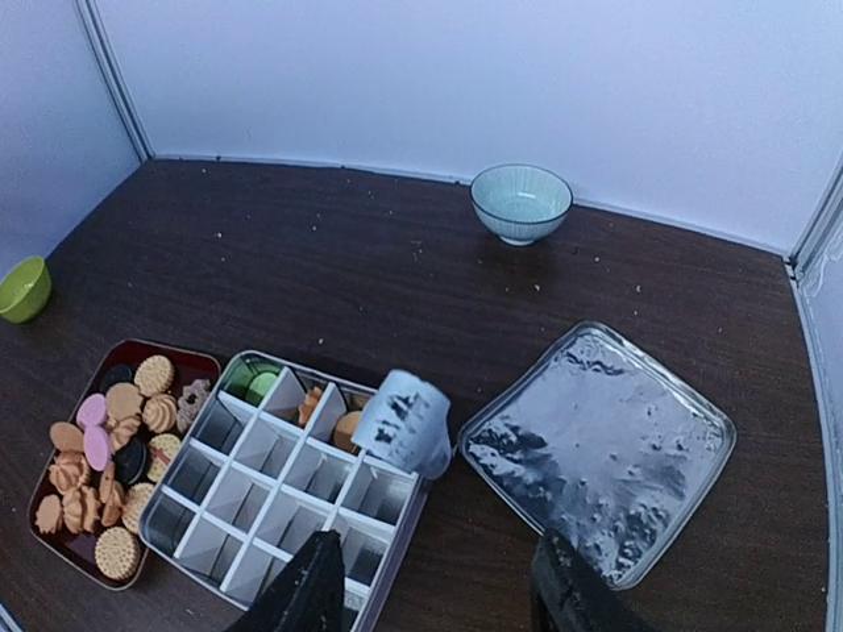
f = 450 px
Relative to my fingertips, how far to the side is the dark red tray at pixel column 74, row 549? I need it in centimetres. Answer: 32.5 cm to the left
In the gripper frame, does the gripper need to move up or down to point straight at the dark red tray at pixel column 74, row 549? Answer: Down
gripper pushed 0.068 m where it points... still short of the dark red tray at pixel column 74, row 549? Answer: Yes
